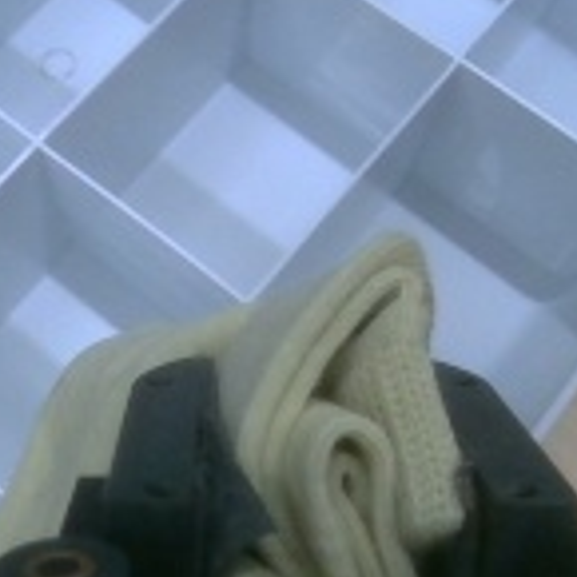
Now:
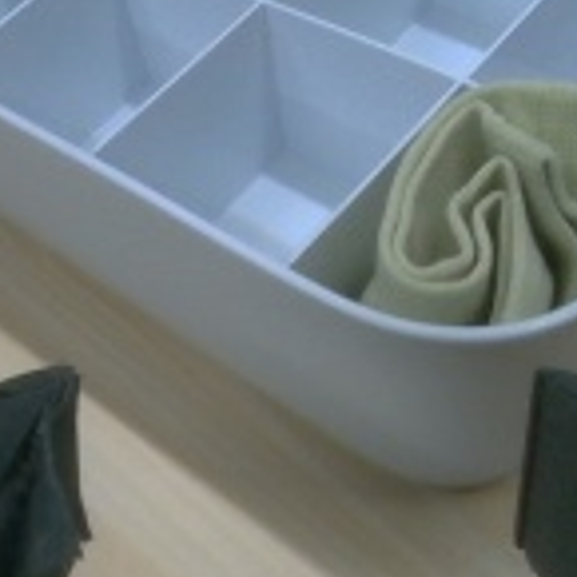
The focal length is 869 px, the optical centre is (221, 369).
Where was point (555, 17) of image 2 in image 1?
[359, 193]
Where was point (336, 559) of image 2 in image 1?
out of view
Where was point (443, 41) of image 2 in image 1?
[257, 113]
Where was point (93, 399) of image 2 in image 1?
out of view
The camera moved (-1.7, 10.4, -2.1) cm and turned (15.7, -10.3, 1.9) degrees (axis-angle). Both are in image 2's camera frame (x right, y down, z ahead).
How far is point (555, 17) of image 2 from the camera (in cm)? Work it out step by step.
In image 1: (359, 193)
Lens distortion: small
Without the rotation = (359, 193) rotated by (-15.7, 10.3, -1.9) degrees = (520, 424)
Shift in y = 424 − 17 = 407 px
Pixels from centre = 424 − 369 = 55 px
Depth = (focal length × move down − pixels from centre × move ahead) ÷ shift = (869 × 10.4 − 55 × (-2.1)) ÷ 407 = (9037.6 − (-115.5)) ÷ 407 = 9153.1 ÷ 407 = 22.5 cm
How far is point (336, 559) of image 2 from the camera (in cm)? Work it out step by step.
In image 1: out of view, so can't triangulate
Estimated depth ≈ 20.8 cm
